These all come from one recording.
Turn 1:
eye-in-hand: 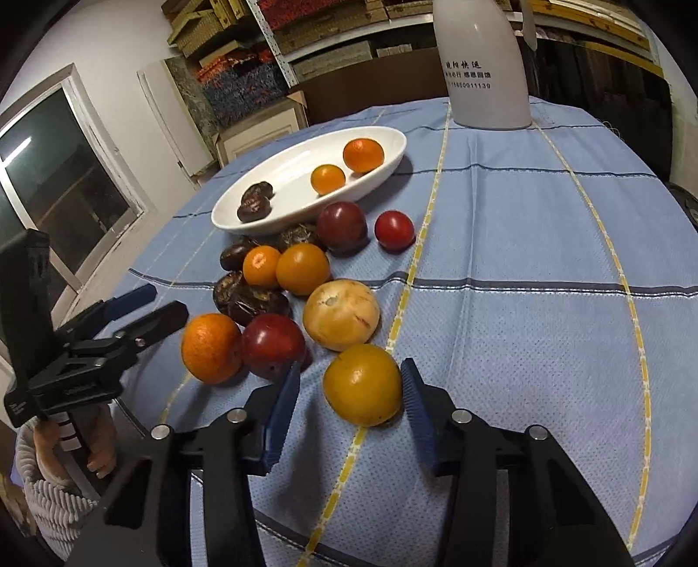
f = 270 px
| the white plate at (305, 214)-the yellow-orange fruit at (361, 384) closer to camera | the yellow-orange fruit |
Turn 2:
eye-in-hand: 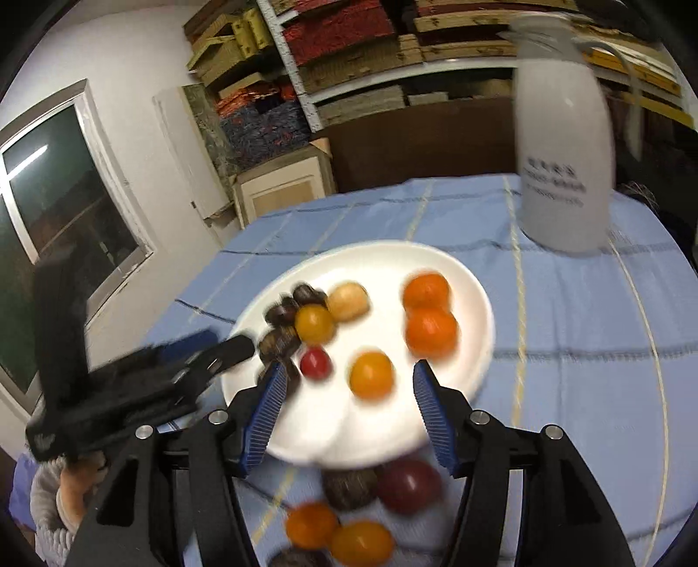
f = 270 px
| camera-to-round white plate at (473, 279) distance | 23 centimeters |
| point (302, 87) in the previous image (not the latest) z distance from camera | 97 centimeters |
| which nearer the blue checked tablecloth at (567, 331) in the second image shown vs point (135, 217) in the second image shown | the blue checked tablecloth at (567, 331) in the second image shown |
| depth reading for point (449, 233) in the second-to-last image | 19 centimeters |
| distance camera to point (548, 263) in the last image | 25 centimeters |
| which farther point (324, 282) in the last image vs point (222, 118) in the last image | point (222, 118) in the last image |
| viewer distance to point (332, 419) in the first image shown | 13 centimeters |
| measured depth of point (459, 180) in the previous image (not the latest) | 23 centimeters |
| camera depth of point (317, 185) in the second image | 115 centimeters |
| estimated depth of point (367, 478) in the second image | 15 centimeters |
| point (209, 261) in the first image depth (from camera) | 30 centimeters |
